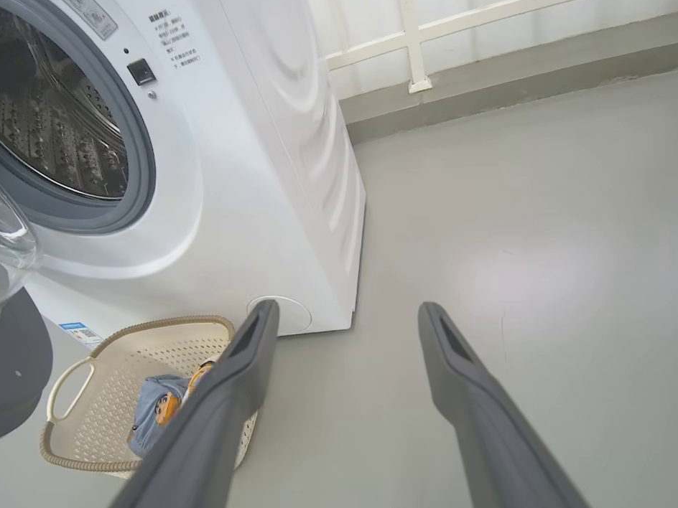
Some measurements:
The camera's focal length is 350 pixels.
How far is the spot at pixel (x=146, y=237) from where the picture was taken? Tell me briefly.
Seen from the camera, the spot at pixel (x=146, y=237) lies at a depth of 20.3 inches.
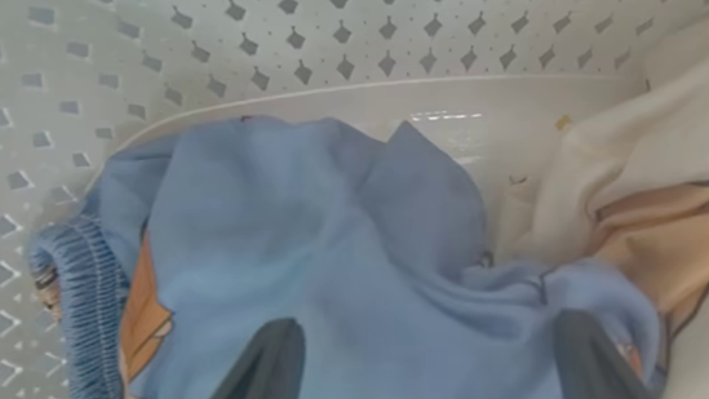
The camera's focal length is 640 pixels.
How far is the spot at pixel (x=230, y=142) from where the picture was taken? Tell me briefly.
Seen from the camera, the spot at pixel (x=230, y=142) lies at a depth of 6.7 inches.
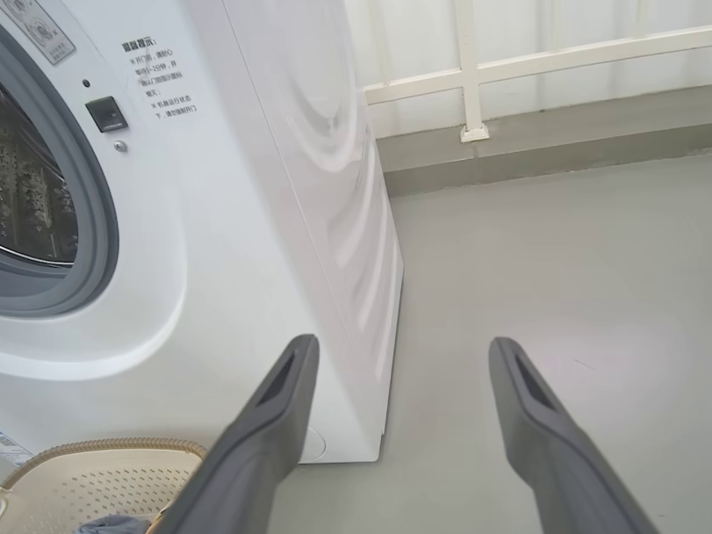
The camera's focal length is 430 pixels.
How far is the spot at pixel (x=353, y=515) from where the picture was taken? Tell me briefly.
Seen from the camera, the spot at pixel (x=353, y=515) lies at a depth of 19.7 inches.
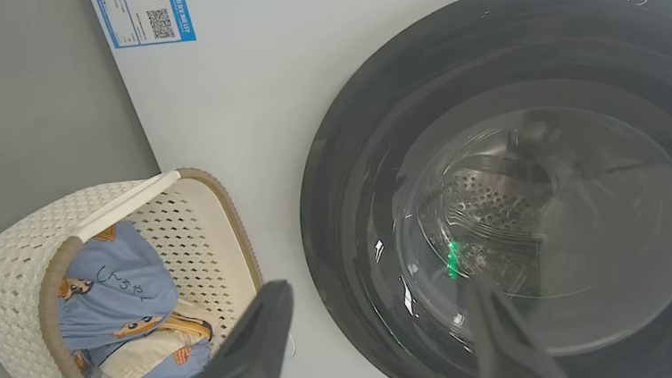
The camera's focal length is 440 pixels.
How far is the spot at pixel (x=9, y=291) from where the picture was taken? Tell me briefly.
Seen from the camera, the spot at pixel (x=9, y=291) lies at a depth of 13.6 inches.
